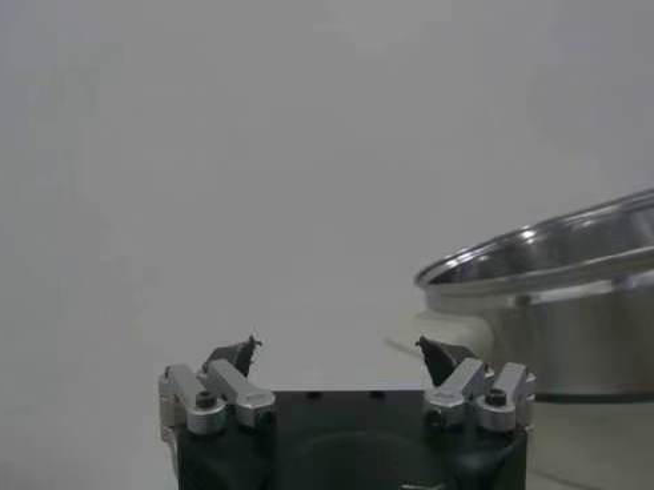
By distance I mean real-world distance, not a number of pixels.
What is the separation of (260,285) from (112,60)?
0.347 metres

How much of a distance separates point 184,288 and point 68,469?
280mm

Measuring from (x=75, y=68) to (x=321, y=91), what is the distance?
1.043 ft

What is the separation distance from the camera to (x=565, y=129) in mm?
677

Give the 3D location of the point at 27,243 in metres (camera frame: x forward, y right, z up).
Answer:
(0.541, -0.381, 0.002)

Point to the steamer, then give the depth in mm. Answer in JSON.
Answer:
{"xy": [606, 313], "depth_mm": 221}

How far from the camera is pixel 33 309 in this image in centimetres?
54.5

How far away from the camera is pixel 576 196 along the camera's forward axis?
2.235 feet

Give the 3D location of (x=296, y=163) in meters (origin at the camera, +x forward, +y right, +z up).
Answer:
(0.598, -0.042, 0.111)

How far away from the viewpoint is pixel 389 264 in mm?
626

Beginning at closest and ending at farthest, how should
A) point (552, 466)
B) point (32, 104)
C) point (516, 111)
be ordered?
point (552, 466) < point (32, 104) < point (516, 111)

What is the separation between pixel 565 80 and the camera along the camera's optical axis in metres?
0.677

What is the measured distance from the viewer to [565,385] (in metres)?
0.238

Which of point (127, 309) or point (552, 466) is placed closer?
point (552, 466)

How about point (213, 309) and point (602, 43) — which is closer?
point (213, 309)

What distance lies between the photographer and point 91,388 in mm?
560

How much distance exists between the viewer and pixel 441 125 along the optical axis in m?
0.636

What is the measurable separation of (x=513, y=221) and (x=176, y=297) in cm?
49.8
